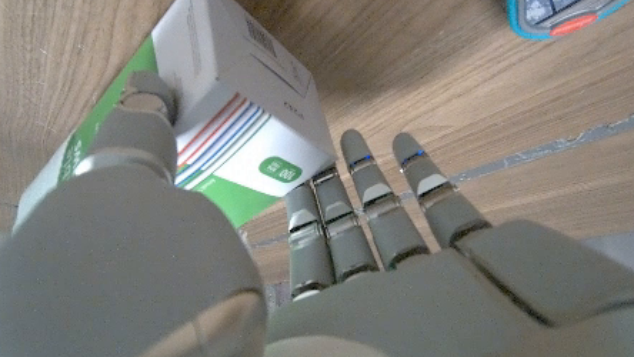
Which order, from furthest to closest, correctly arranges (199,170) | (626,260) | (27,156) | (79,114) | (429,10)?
(626,260) → (27,156) → (79,114) → (429,10) → (199,170)

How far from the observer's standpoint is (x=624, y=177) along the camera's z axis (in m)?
0.300

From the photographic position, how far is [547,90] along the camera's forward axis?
215mm

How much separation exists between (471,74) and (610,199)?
0.854ft

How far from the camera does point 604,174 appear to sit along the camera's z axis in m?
0.298

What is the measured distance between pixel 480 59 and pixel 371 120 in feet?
0.275

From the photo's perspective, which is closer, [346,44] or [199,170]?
[199,170]

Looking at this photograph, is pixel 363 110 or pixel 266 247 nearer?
pixel 363 110

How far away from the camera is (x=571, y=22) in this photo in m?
0.150

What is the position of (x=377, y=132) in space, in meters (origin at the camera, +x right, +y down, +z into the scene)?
(0.050, -0.035, 0.266)

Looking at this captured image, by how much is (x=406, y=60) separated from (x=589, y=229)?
38.1 cm

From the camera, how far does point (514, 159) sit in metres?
0.287

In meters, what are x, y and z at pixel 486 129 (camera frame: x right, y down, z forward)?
(0.133, -0.035, 0.254)

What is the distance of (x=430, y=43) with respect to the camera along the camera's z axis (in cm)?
19.1

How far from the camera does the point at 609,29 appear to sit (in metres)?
0.175

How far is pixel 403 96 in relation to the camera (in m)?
0.229

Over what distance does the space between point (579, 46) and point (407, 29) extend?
98mm

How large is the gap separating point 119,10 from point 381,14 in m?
0.150

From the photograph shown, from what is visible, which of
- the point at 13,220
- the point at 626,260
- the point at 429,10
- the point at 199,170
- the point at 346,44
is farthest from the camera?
the point at 13,220

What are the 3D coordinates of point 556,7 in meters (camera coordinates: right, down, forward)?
(0.106, -0.069, 0.145)

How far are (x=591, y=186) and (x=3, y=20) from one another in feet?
1.607

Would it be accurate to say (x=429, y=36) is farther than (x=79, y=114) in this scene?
No

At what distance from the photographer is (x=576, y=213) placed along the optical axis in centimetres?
37.5
